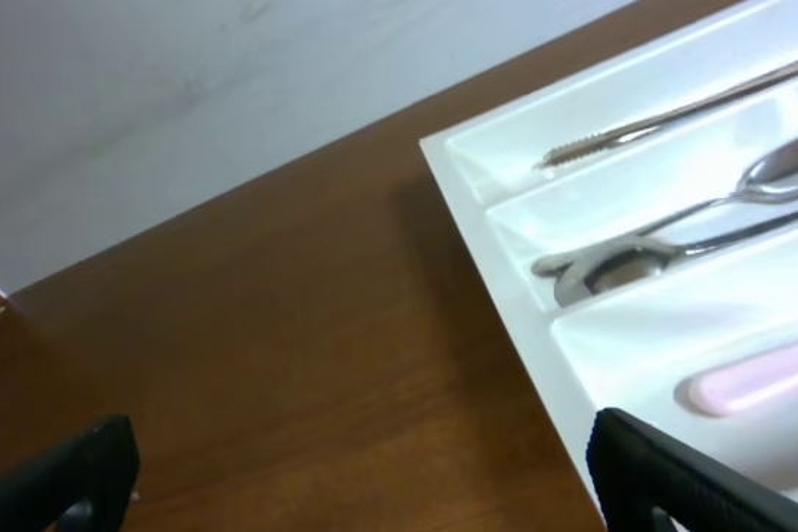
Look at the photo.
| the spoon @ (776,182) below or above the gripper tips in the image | above |
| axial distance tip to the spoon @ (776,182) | 20.5 cm |
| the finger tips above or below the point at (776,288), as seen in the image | below |
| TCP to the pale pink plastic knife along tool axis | 9.9 cm |
